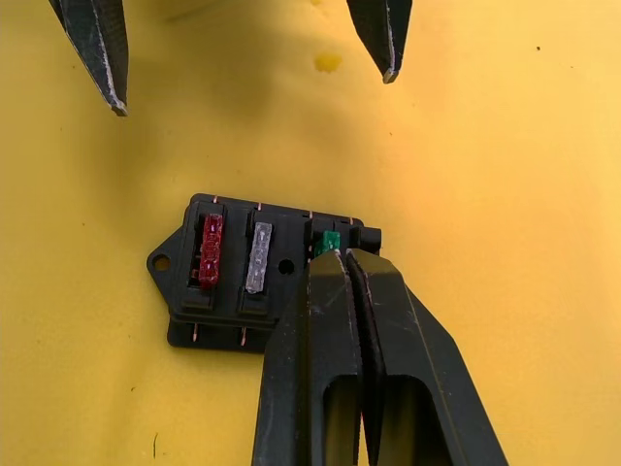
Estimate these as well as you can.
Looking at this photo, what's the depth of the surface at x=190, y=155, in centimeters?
Looks like 13.2 cm.

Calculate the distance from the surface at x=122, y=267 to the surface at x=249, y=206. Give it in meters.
I'd say 0.044 m.

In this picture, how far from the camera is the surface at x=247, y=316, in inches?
Somewhere near 4.5 in.

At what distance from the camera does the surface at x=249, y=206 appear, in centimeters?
Around 12.5 cm.

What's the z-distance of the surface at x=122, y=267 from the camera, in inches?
Approximately 4.7 in.

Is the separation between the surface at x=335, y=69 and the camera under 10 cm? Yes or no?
No

